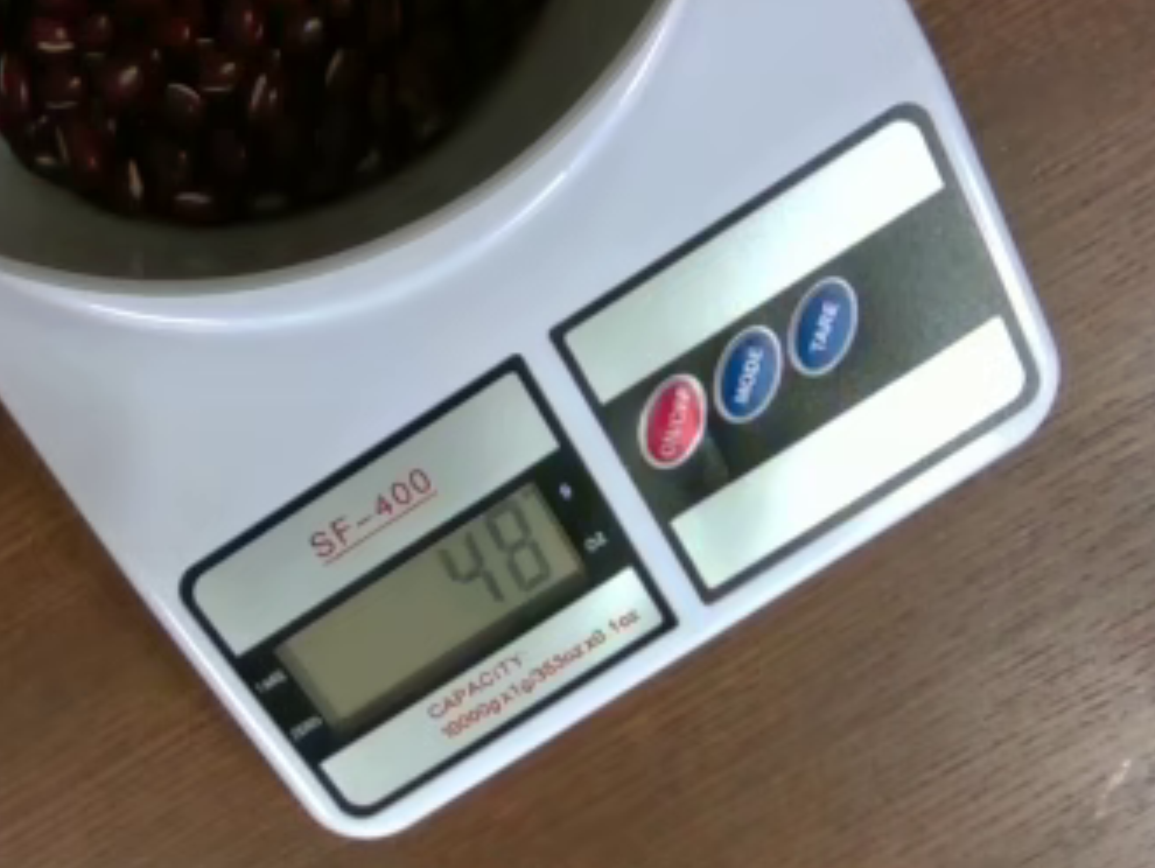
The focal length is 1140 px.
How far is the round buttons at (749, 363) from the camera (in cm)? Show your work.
Actual span ≈ 1.5 cm
Opposite edges: (749, 330), (749, 421)
Span in the image = 421 - 330 = 91 px
Distance from the camera = focal length * actual span / span in the image = 1140 * 1.5 / 91 = 18.8 cm
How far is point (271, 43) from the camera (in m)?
0.15
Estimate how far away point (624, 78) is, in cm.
11.7
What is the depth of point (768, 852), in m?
0.23
